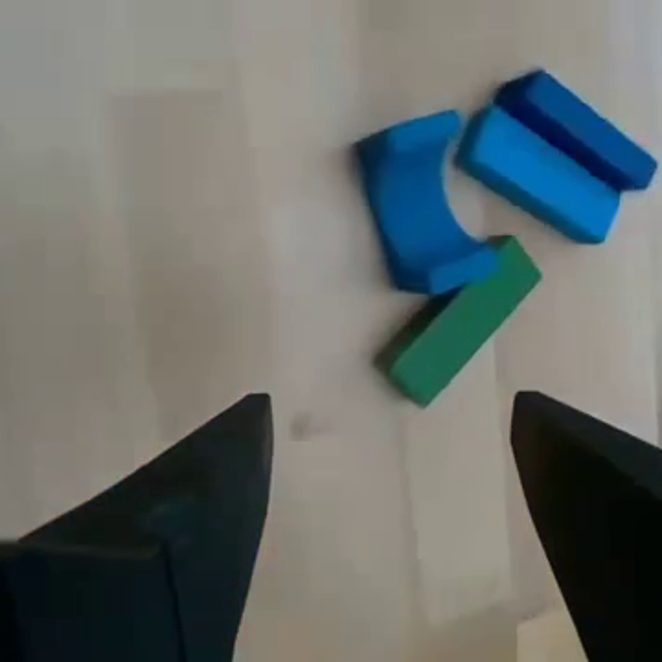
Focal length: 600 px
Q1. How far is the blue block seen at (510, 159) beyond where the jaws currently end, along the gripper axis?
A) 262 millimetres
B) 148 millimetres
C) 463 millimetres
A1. B

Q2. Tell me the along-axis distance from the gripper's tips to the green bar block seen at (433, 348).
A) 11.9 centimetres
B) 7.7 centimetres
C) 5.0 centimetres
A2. A

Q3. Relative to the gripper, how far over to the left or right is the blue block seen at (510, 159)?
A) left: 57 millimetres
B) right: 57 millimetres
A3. B

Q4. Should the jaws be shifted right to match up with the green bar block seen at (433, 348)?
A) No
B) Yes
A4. B

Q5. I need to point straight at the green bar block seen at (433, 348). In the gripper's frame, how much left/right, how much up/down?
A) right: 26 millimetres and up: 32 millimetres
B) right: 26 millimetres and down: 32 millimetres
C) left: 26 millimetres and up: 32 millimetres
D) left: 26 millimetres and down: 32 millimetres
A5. B

